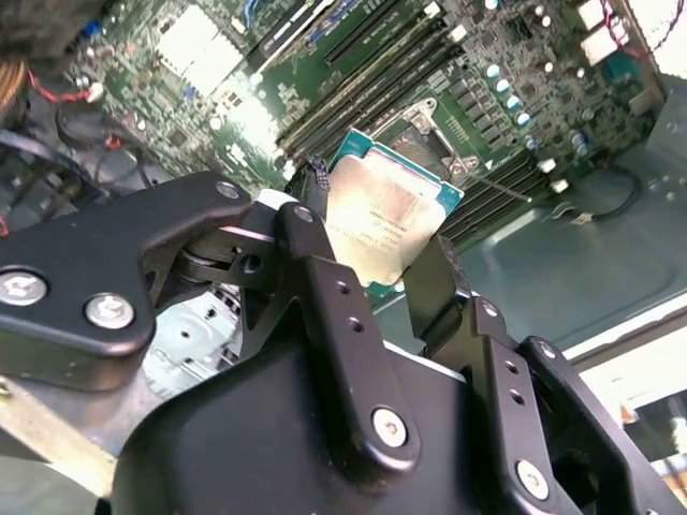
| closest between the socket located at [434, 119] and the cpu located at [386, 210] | the cpu |
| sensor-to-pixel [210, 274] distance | 4.1 inches |
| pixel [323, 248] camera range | 4.2 inches |
